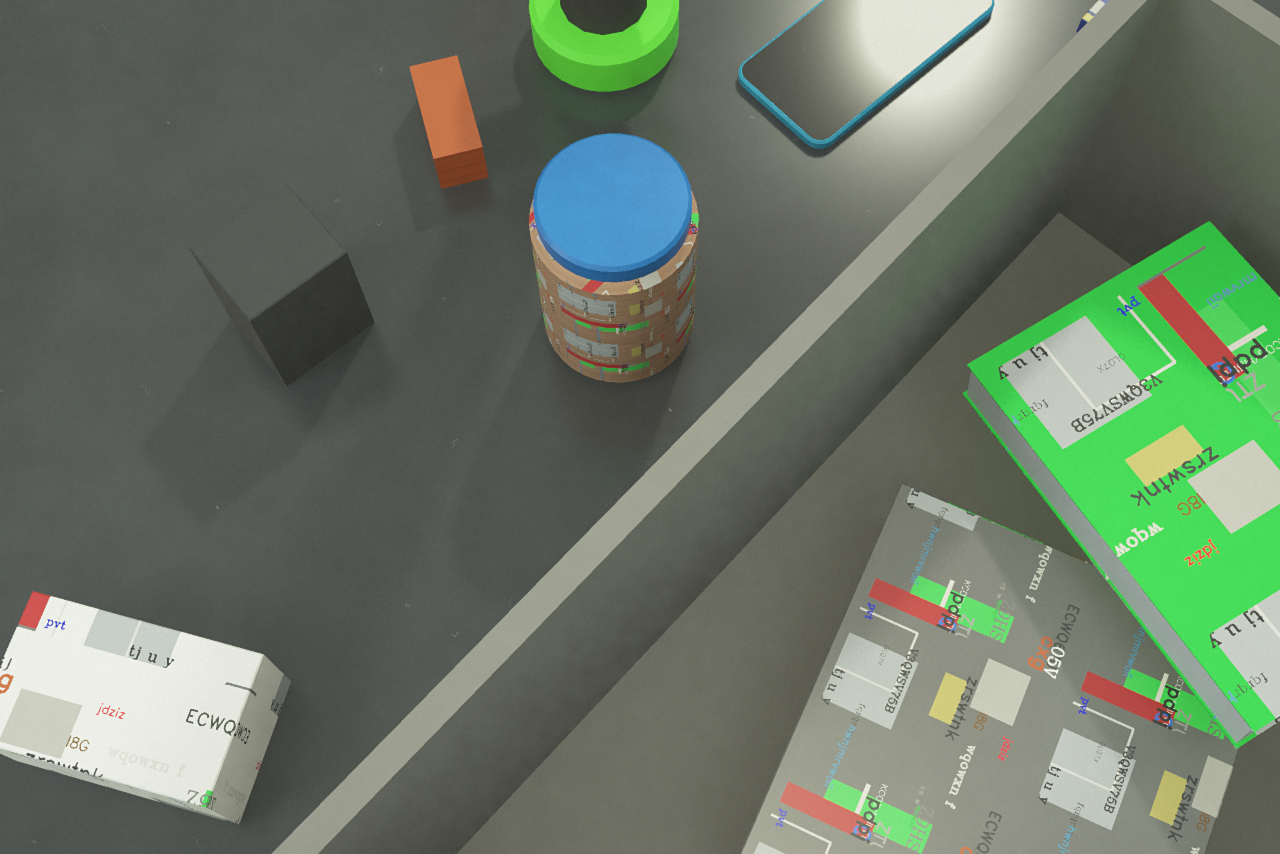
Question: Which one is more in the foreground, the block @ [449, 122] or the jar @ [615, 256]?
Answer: the jar

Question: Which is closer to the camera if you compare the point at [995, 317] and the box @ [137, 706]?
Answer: the box @ [137, 706]

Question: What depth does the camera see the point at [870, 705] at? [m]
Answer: 0.743 meters

